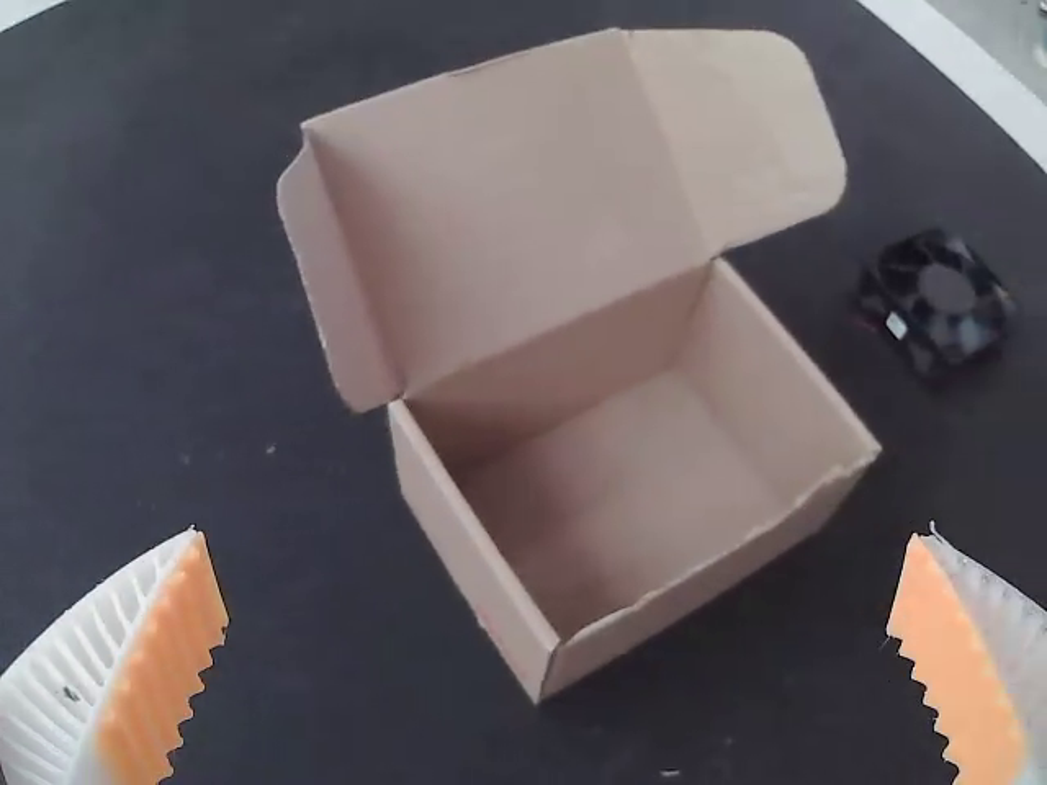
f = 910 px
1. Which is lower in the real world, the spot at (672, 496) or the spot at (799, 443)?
spot at (672, 496)
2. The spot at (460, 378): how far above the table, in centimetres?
8.8
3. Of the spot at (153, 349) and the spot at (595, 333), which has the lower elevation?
spot at (153, 349)
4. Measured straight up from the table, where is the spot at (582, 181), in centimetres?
12.8
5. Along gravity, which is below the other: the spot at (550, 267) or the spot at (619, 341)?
spot at (619, 341)
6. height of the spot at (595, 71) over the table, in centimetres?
15.8
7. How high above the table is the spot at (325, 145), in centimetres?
16.5
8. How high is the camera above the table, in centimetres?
40.5
